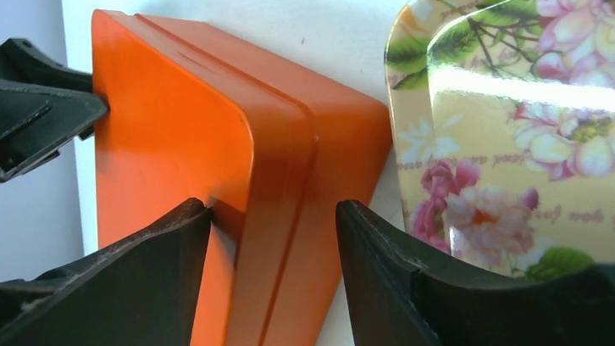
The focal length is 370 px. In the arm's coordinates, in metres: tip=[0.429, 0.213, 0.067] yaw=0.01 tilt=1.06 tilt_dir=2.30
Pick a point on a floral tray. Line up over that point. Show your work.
Floral tray: pixel (512, 56)
Going straight down, the gripper lands at: (271, 204)
Offset right in the image ≈ 0.067 m
Offset up in the image ≈ 0.056 m
Image right, in the arm's axes = (cos(yaw), sin(yaw)) = (cos(0.01), sin(0.01)) = (1.000, 0.010)
Image up, in the arm's axes = (-sin(yaw), cos(yaw)) = (-0.010, 1.000)
Move = offset right × image right + offset up × image up = 0.067 × (1.000, 0.010) + 0.056 × (-0.010, 1.000) = (0.066, 0.057) m
Goal = tip + move = (0.429, 0.213) + (0.066, 0.057) = (0.495, 0.270) m
Distance to move = √(0.066² + 0.057²) = 0.087 m
Already lined up (within 0.02 m)? 0.087 ≥ 0.02, so no
